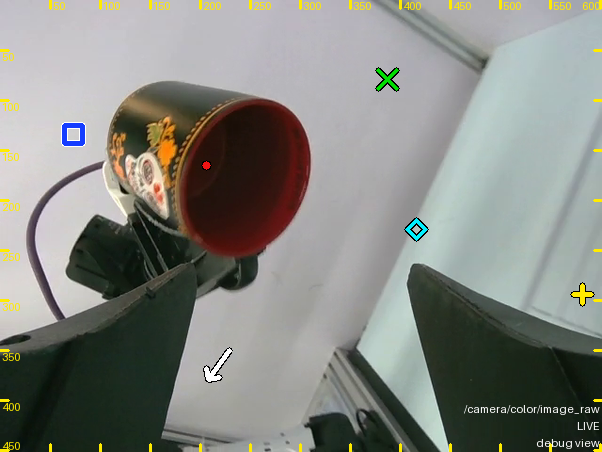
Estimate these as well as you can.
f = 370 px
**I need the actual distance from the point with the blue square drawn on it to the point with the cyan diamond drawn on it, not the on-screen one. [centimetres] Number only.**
69.1

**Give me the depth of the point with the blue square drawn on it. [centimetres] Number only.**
63.8

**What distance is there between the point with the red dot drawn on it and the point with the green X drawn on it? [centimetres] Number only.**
60.2

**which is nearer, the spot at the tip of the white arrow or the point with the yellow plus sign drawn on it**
point with the yellow plus sign drawn on it

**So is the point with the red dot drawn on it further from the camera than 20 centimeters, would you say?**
Yes.

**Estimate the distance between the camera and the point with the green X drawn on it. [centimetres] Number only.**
76.5

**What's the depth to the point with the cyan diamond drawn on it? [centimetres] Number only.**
80.7

